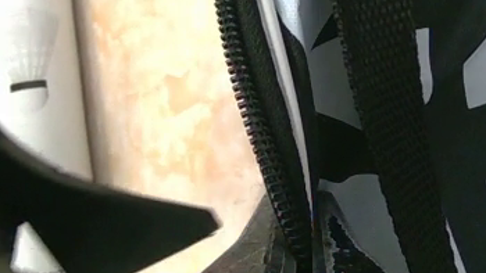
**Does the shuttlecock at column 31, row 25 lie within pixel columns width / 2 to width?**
No.

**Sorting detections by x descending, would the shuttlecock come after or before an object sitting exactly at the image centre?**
After.

